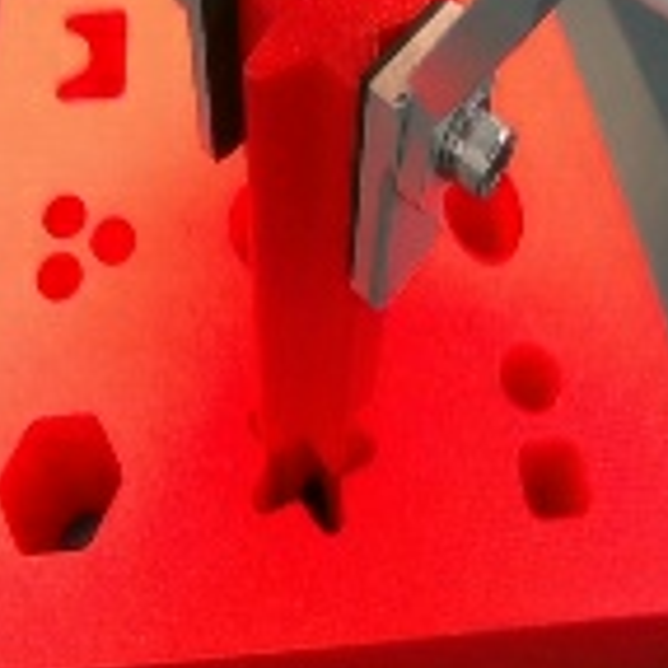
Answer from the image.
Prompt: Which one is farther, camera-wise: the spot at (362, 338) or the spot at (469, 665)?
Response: the spot at (469, 665)

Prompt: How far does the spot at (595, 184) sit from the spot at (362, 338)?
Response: 0.129m

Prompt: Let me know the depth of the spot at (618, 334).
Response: 0.231m

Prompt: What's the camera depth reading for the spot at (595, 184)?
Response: 0.258m

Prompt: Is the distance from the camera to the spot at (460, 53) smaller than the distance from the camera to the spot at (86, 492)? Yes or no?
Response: yes

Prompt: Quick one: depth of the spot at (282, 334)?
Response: 0.166m

